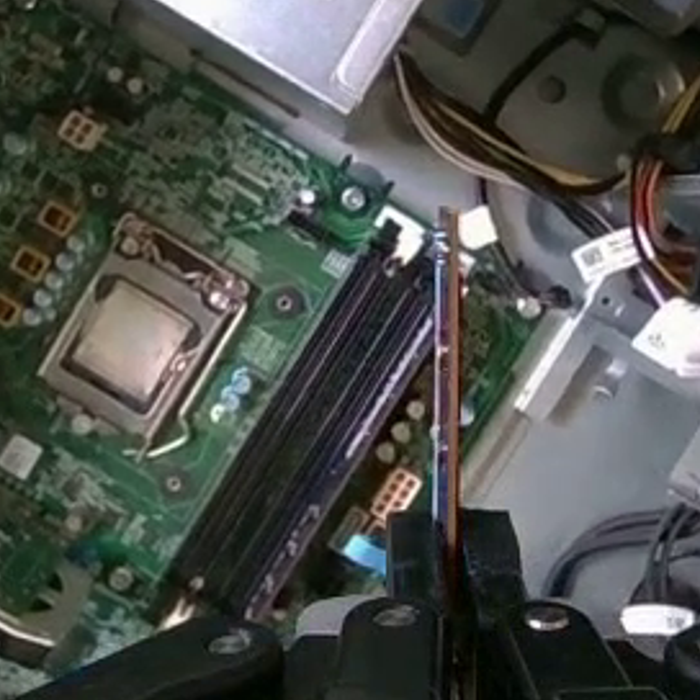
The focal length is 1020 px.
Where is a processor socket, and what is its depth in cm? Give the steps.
Pixel: (155, 315)
Edge pixels: (97, 415), (192, 249)
Span in the image = √((192 − 97)² + (415 − 249)²) = 191 px
True span ≈ 6.6 cm
Distance = focal length × true span ÷ span in the image = 1020 × 6.6 ÷ 191 = 35.2 cm
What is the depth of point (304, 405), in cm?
35.2
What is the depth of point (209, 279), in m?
0.351
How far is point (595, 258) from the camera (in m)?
0.334
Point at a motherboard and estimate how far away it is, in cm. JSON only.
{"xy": [75, 387], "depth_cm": 35.0}
